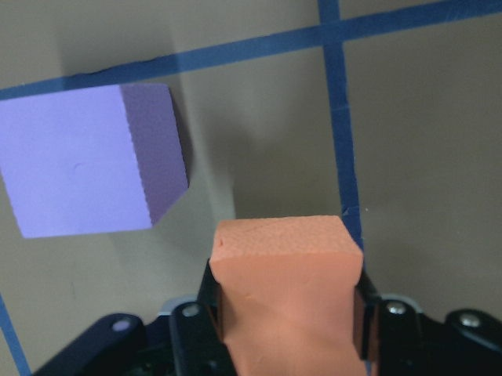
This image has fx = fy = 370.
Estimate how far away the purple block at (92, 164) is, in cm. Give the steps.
Physical span: about 5.9 cm
Edges: (83, 89), (100, 231)
Apparent span = sqrt((100 - 83)^2 + (231 - 89)^2) = 143 px
Distance from the camera = focal length * physical span / apparent span = 370 * 5.9 / 143 = 15.3 cm
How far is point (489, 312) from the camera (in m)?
0.214
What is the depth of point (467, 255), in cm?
20.6
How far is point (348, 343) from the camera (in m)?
0.138
